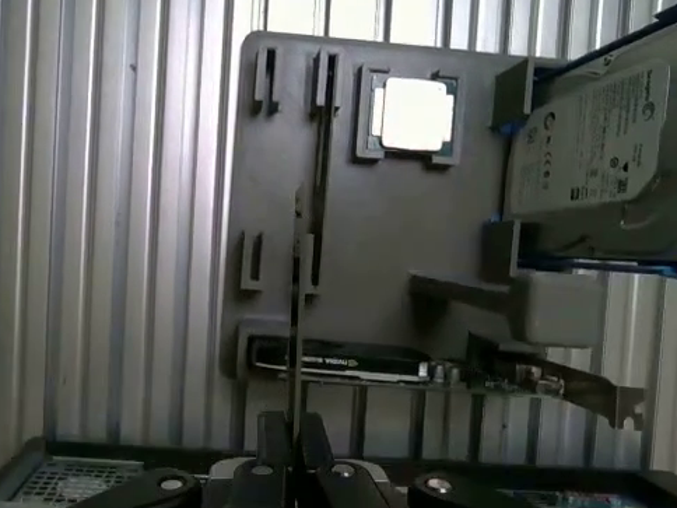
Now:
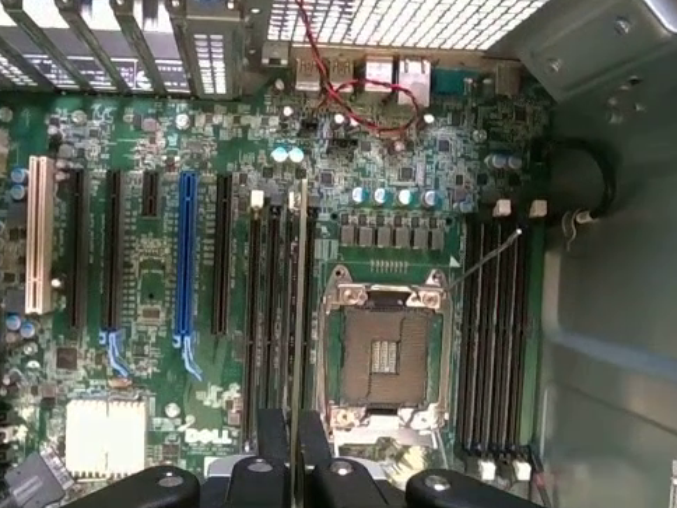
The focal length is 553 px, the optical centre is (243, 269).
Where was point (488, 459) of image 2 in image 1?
out of view
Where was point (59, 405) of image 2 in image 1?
out of view
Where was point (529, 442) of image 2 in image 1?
out of view
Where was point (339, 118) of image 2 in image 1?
out of view
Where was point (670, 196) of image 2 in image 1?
out of view
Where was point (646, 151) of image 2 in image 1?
out of view
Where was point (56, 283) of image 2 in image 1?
out of view
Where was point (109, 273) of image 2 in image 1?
out of view
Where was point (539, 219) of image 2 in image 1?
out of view
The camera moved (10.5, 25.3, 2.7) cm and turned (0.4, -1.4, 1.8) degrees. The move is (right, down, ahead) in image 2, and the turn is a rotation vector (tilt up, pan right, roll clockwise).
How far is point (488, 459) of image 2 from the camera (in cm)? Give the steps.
In image 1: out of view, so can't triangulate
Depth ≈ 32.0 cm
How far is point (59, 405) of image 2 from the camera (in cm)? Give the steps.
In image 1: out of view, so can't triangulate
Depth ≈ 31.8 cm
